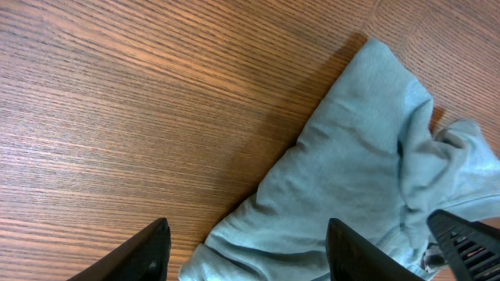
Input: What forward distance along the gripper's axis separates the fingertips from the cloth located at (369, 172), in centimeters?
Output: 8.5
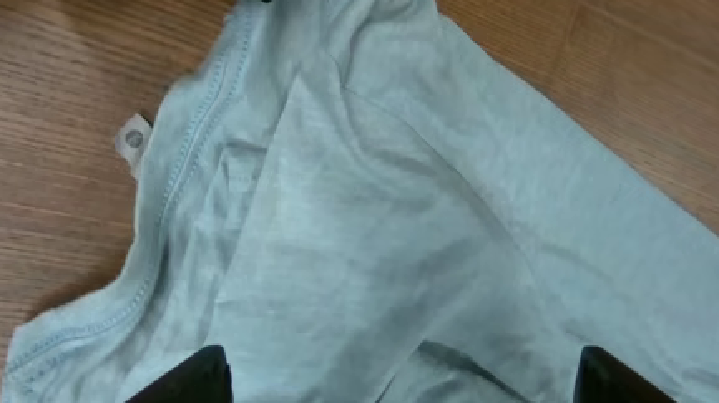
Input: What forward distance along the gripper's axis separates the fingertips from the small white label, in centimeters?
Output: 11.5
